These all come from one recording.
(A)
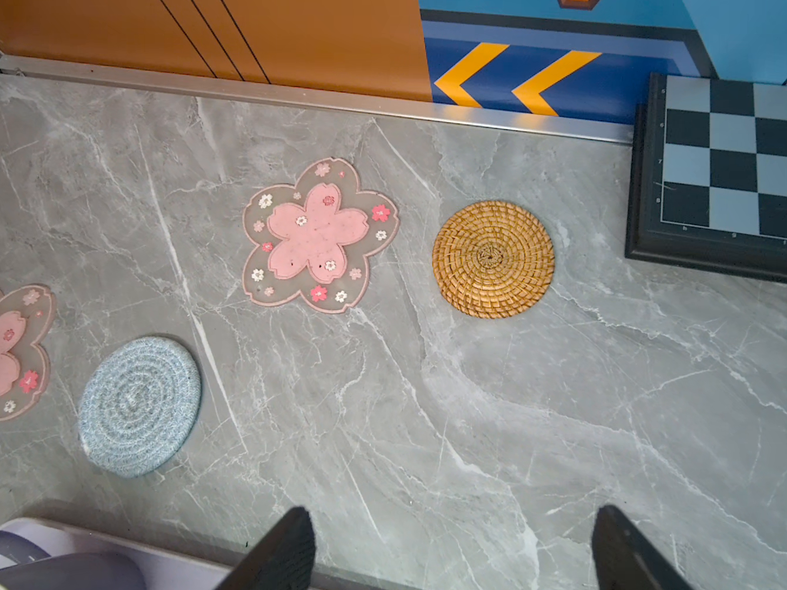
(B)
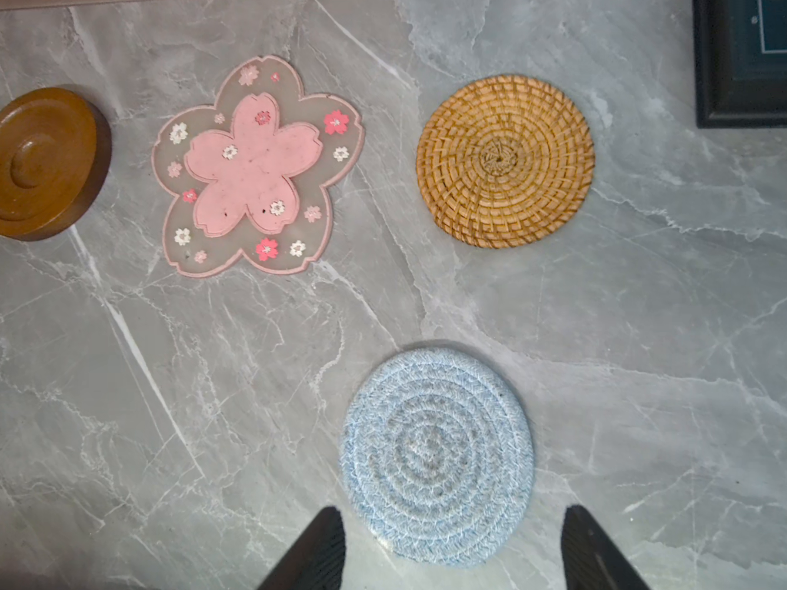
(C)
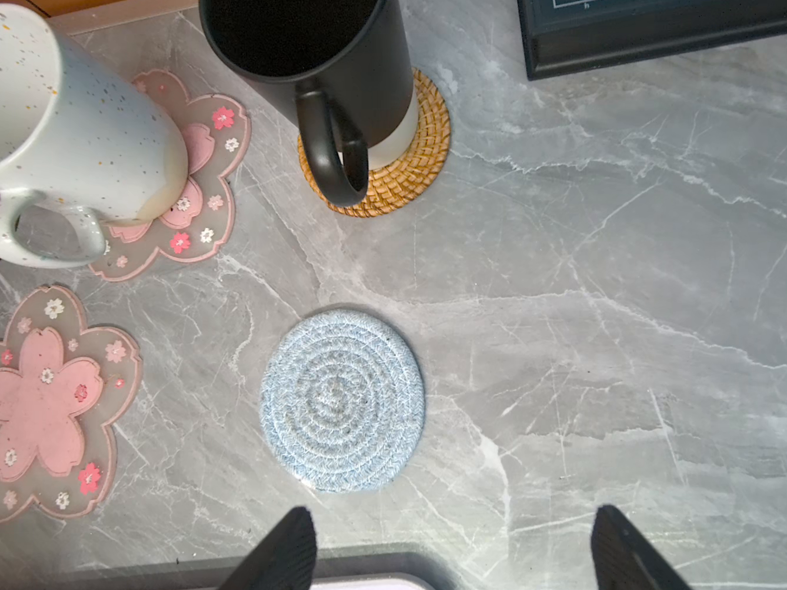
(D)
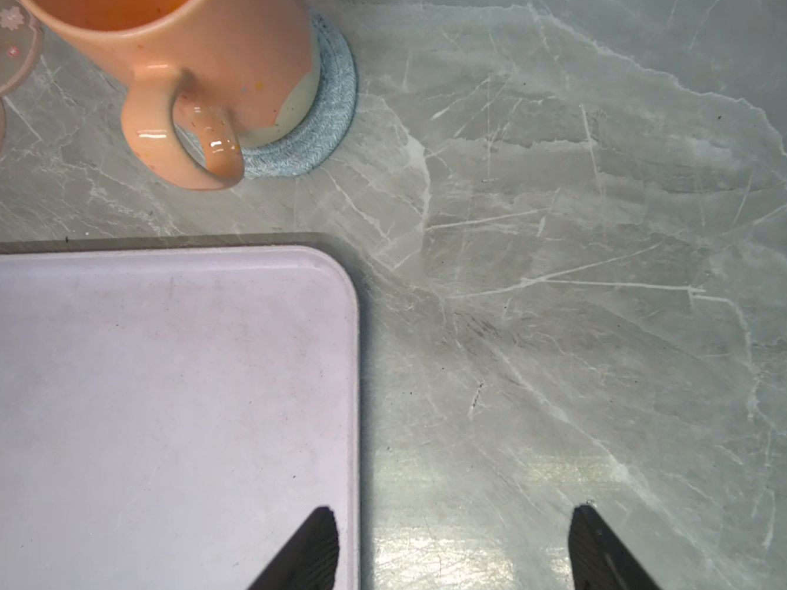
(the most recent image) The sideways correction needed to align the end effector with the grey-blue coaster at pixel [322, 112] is 71 mm left.
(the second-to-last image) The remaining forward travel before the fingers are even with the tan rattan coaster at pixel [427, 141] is 219 mm.
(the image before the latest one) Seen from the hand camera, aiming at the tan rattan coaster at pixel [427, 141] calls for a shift up.
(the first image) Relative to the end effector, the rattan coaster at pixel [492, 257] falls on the right.
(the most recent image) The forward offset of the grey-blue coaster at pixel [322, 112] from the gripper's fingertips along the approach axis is 188 mm.
